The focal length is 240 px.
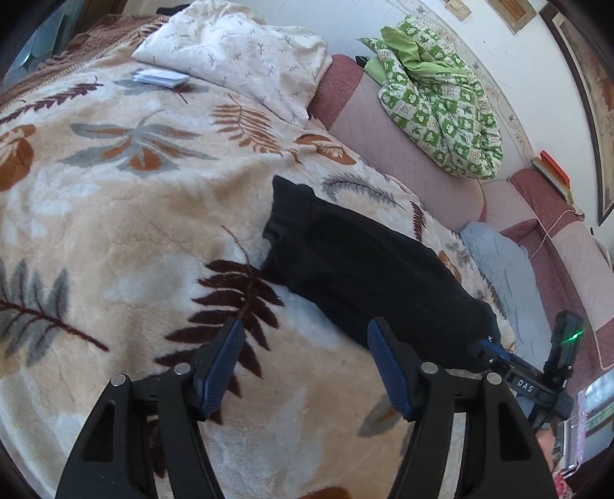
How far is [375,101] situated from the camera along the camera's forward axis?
0.480m

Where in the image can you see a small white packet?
(157, 79)

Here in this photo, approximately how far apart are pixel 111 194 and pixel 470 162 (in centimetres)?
67.6

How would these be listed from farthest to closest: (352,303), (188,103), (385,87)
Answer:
(385,87), (188,103), (352,303)

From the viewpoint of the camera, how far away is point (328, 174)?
1.193ft

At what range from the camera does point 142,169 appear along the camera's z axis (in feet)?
0.485

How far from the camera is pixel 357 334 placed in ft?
0.618

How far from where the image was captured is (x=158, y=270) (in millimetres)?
116

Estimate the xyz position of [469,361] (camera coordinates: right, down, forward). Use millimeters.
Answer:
(177, 111, 192)

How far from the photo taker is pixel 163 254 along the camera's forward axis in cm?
12.2

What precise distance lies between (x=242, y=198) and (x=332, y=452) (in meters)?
0.223

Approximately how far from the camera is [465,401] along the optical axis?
0.185ft

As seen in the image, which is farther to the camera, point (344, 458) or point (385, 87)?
point (385, 87)

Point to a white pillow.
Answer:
(238,50)

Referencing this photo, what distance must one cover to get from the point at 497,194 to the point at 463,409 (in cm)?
115.2

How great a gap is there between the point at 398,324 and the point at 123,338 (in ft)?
0.687

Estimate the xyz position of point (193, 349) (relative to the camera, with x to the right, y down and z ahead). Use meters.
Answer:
(-0.062, 0.050, 0.112)

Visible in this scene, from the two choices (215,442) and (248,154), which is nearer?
(215,442)

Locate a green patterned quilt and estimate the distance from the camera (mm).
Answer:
(441,100), 434 mm

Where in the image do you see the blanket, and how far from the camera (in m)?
(115,230), 0.100 m

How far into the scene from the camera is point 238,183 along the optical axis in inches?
8.22

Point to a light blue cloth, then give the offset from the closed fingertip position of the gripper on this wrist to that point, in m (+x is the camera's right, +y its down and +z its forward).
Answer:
[503, 276], offset (0.580, 0.020, 0.383)
